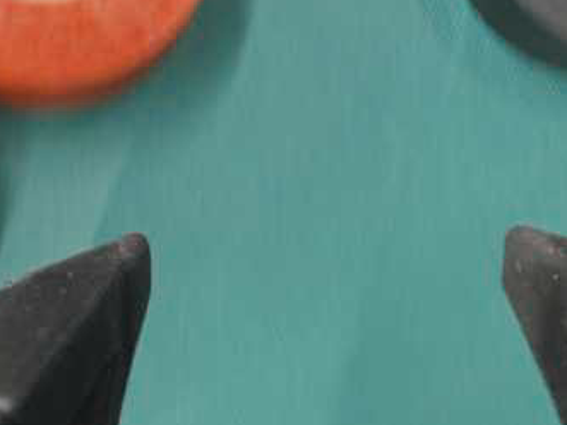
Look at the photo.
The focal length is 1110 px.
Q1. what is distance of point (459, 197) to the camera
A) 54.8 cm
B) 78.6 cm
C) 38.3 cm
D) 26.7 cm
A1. D

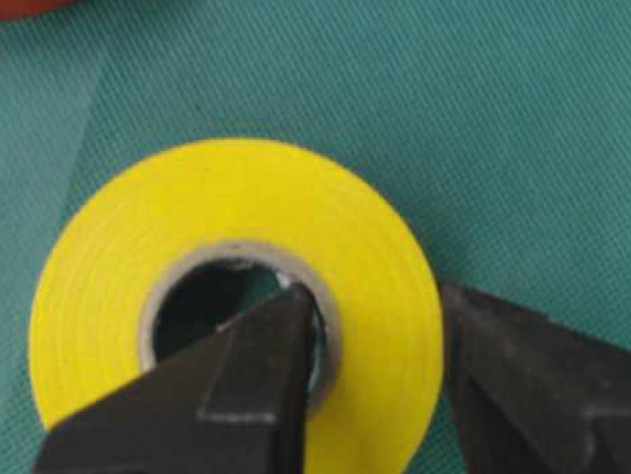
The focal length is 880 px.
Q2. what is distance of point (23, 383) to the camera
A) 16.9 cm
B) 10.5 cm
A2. A

